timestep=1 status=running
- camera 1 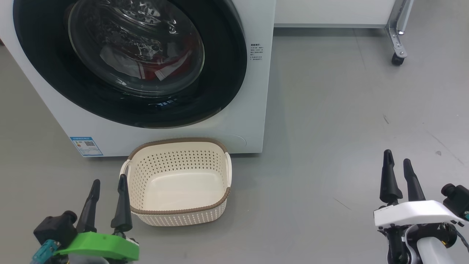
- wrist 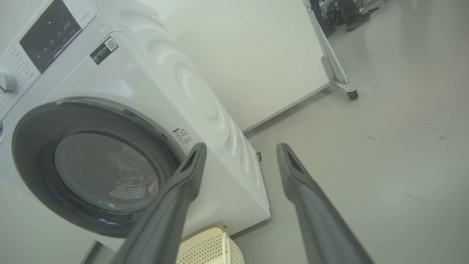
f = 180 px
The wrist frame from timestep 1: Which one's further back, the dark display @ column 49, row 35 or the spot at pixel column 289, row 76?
The spot at pixel column 289, row 76
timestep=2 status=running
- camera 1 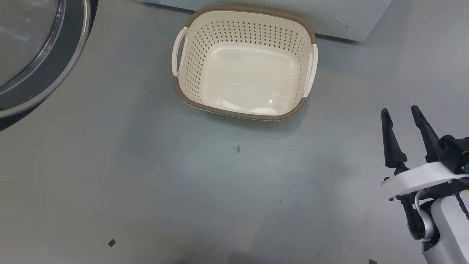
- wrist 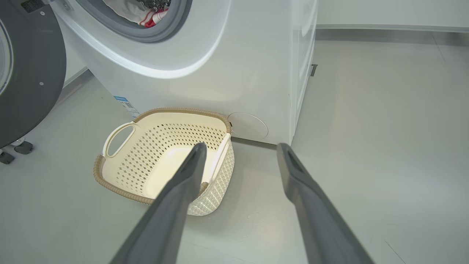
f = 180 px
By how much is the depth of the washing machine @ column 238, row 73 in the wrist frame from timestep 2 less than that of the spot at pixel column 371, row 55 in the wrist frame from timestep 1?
0.735 m
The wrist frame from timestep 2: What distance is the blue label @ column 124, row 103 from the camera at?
Roughly 0.576 m
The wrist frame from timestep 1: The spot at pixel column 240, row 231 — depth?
Roughly 0.600 m
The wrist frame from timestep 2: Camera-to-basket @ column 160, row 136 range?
Roughly 0.506 m
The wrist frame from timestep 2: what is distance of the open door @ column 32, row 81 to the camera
Roughly 0.345 m
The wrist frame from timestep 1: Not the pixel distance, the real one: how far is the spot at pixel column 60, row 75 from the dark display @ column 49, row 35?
Roughly 0.076 m
